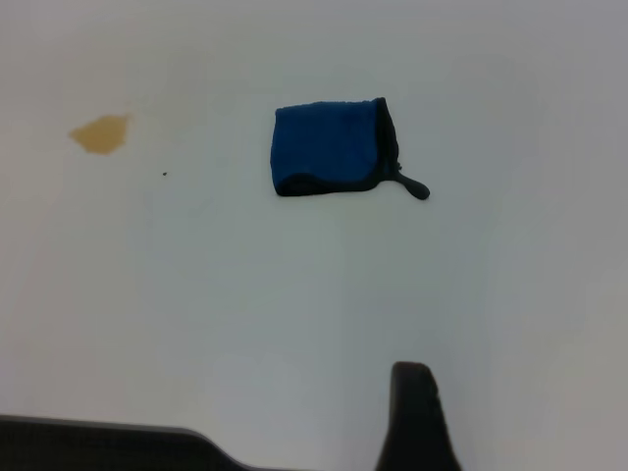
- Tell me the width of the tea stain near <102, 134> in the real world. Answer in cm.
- My estimate is 5.1 cm.
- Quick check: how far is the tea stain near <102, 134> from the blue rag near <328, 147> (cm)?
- ~23.9 cm
